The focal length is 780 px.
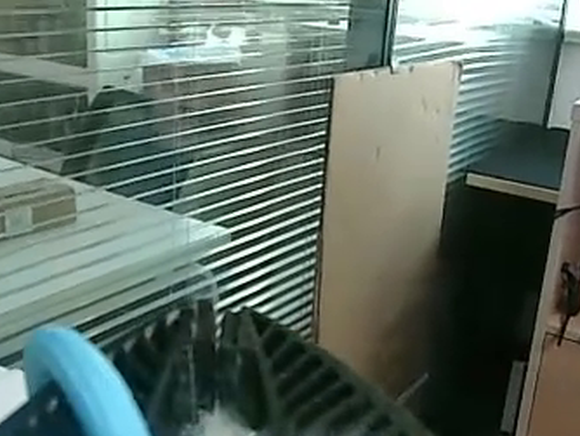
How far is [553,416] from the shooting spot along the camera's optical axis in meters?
1.201

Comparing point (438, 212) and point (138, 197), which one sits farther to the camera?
point (438, 212)

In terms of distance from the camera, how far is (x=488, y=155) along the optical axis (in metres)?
1.731

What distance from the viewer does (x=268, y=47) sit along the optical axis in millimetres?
1040

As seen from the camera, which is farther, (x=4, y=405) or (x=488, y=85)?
(x=488, y=85)

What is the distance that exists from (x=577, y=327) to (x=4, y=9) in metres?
0.896

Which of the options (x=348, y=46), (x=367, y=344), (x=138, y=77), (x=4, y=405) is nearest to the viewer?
(x=4, y=405)

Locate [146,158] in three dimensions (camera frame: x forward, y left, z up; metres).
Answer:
(0.912, 0.168, 0.069)

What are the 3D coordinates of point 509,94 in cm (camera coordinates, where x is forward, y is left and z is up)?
(176.1, -48.9, 27.5)

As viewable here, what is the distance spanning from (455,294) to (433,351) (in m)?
0.133

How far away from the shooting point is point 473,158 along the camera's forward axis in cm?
164.9

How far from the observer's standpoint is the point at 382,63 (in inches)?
50.33

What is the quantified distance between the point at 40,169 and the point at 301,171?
17.86 inches

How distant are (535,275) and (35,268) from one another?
1273 mm

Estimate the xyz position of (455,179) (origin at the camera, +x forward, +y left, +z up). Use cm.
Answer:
(155.7, -32.7, 7.6)

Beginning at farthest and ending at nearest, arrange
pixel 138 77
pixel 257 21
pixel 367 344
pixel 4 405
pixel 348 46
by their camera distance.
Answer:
pixel 367 344 → pixel 348 46 → pixel 257 21 → pixel 138 77 → pixel 4 405

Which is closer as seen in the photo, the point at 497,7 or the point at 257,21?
the point at 257,21

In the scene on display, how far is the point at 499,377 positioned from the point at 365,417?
74.38 inches

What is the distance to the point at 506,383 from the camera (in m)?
1.881

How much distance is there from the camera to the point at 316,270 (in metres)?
1.226

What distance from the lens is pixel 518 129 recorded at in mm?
1850

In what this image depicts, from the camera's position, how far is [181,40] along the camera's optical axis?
2.993ft

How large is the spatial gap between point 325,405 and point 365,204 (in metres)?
1.180
